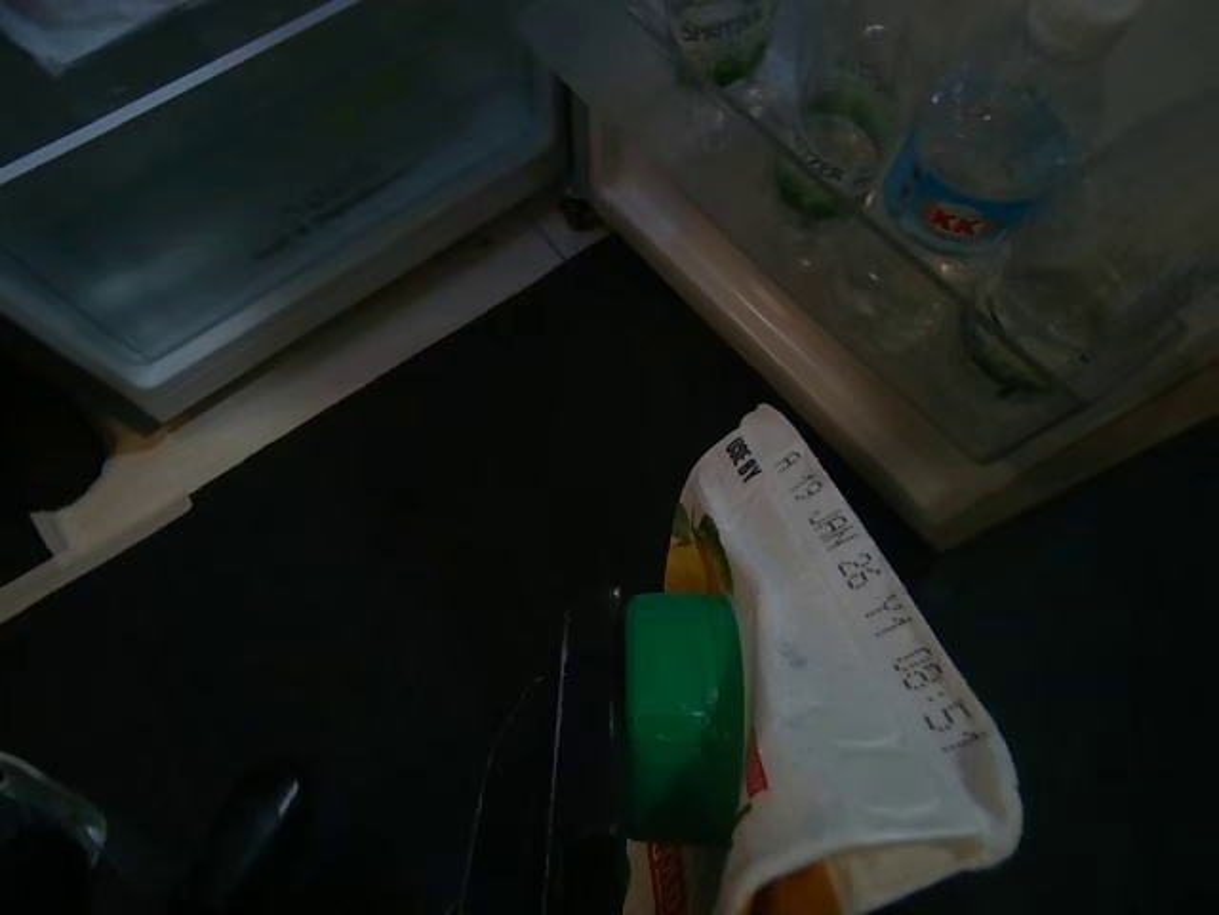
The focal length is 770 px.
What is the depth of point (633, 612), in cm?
8.8
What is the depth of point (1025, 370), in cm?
35.5
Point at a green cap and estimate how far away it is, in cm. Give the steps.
Position in the image: (682, 639)
Edge pixels: (684, 595), (684, 843)
Size in pixels = 843 - 595 = 248 px
Physical size ≈ 2.6 cm
Depth = focal length × physical size / size in pixels = 770 × 2.6 / 248 = 8.1 cm
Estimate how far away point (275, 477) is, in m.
0.743
